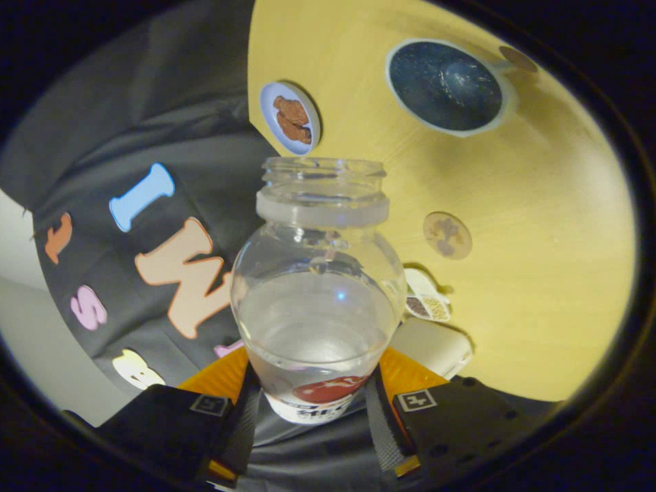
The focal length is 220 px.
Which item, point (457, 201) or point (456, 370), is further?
point (456, 370)

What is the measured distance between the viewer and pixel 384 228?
40.9 cm

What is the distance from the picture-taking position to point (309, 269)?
6.8cm

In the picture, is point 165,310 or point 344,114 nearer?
point 344,114

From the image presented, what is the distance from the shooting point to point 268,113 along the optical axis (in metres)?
0.41

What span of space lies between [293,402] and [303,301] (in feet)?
0.24

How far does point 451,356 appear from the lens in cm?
33.2

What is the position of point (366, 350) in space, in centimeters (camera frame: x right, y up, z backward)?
(1.4, -4.3, -7.2)

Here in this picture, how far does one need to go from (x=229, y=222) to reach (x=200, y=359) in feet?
1.80

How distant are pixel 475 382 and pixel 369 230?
0.09 meters

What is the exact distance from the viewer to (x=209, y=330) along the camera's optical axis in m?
0.60

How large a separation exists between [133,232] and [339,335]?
2.768 ft

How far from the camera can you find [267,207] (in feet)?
0.22

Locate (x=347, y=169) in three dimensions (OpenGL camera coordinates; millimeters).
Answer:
(6, 26, -63)

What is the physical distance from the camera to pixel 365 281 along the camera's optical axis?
0.231 ft

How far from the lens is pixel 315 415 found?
93 mm

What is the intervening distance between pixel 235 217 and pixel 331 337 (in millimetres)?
677

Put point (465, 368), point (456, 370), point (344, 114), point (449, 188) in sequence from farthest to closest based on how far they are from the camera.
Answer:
point (465, 368) → point (456, 370) → point (344, 114) → point (449, 188)

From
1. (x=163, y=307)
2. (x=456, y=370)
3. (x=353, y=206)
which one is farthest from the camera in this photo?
(x=163, y=307)

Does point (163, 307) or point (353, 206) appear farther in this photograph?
point (163, 307)

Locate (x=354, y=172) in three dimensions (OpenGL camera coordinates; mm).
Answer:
(8, 25, -64)

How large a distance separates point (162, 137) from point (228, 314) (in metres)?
0.78

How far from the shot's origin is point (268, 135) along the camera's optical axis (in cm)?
55.2
